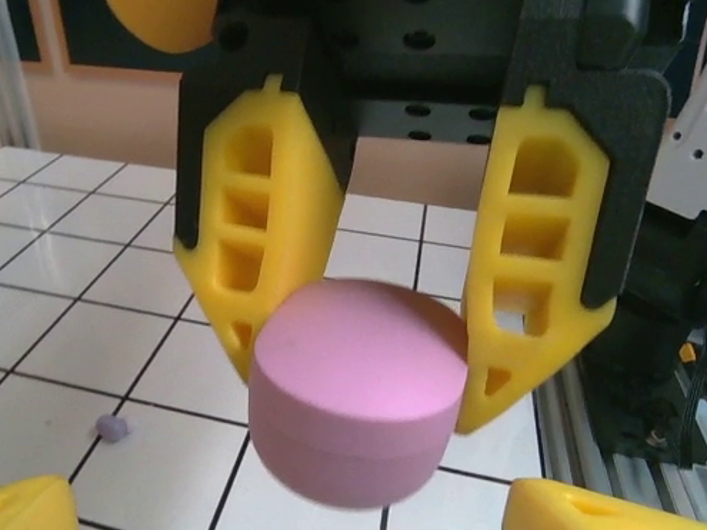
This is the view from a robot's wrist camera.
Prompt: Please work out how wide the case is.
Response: 3.7 cm

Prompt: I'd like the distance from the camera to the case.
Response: 9.7 cm

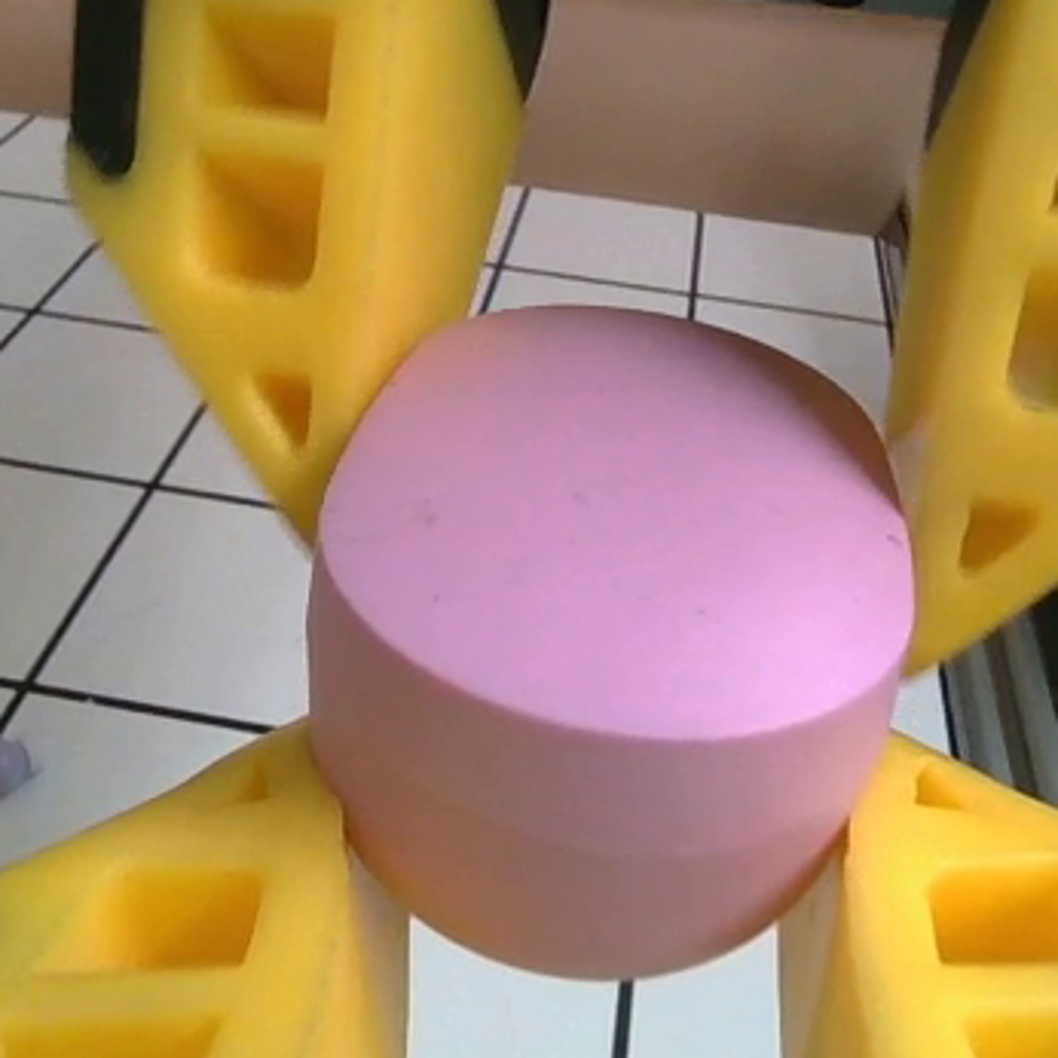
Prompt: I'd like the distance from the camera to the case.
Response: 7.3 cm

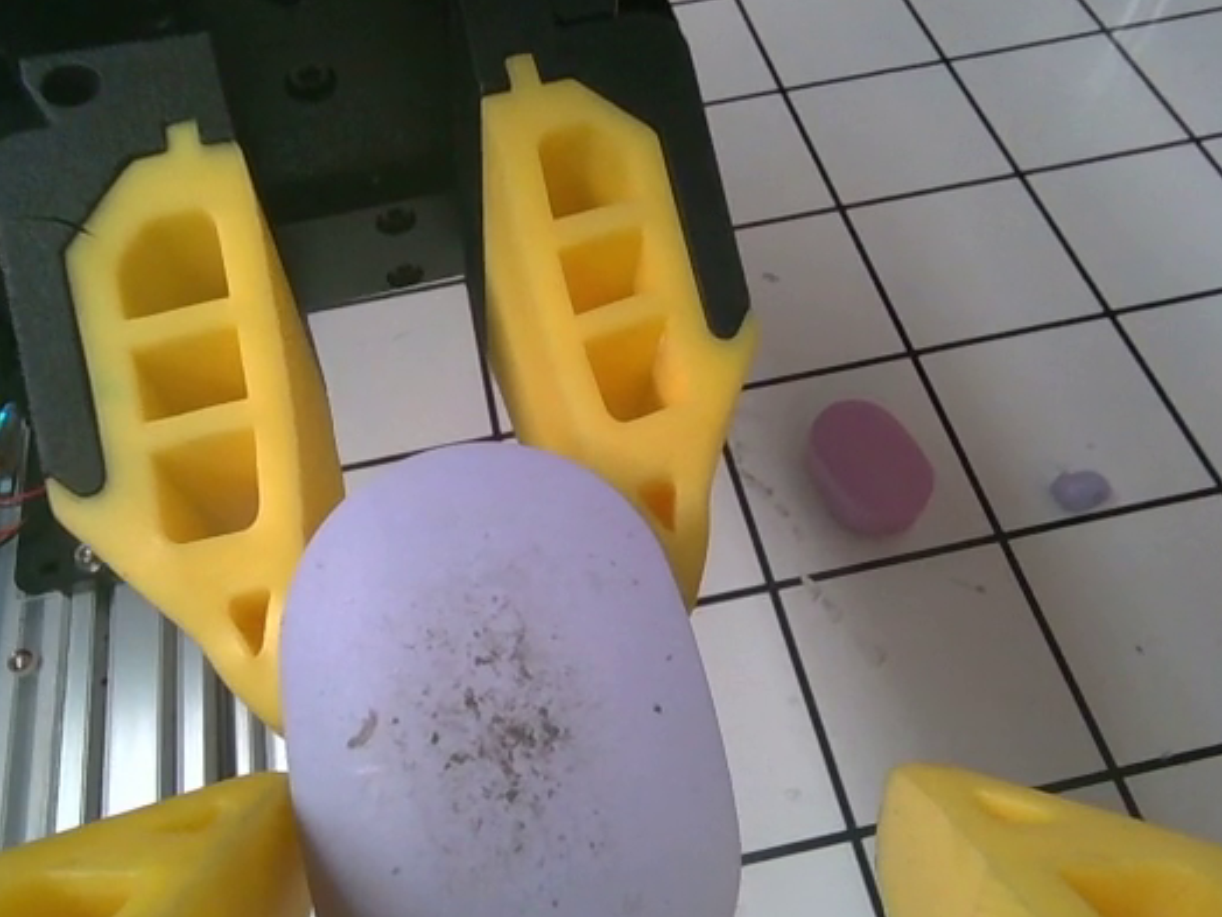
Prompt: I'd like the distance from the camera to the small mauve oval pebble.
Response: 38.0 cm

